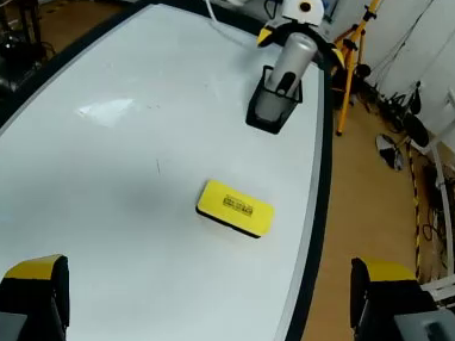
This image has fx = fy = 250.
What does the yellow eraser at <234, 209> measure lengthwise (inches)? Spell it out.
Four inches
Camera-to-yellow eraser at <234, 209> range (inches)? Spell it out.
Fourteen inches
